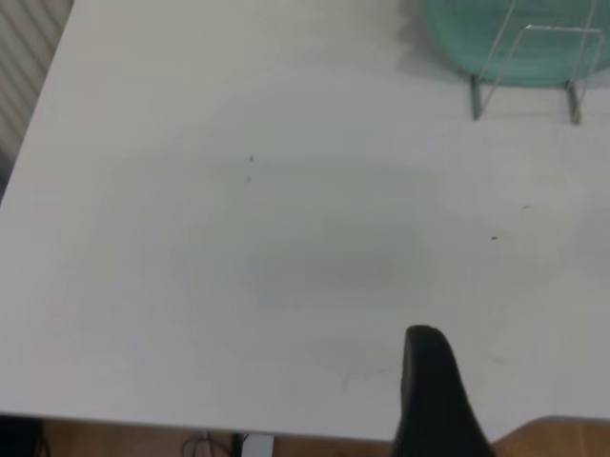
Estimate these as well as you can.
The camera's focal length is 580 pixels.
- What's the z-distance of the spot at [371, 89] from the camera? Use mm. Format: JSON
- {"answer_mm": 542}
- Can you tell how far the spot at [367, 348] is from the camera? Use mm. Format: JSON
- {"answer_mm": 431}
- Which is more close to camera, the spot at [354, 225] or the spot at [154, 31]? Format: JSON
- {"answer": "spot at [354, 225]"}
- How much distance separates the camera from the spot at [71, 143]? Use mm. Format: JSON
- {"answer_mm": 532}
